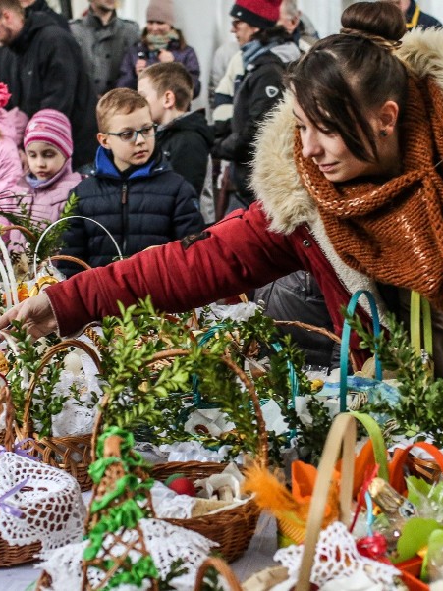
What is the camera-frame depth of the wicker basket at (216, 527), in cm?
142.8
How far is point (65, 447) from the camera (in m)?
1.698
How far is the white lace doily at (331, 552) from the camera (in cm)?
121.1
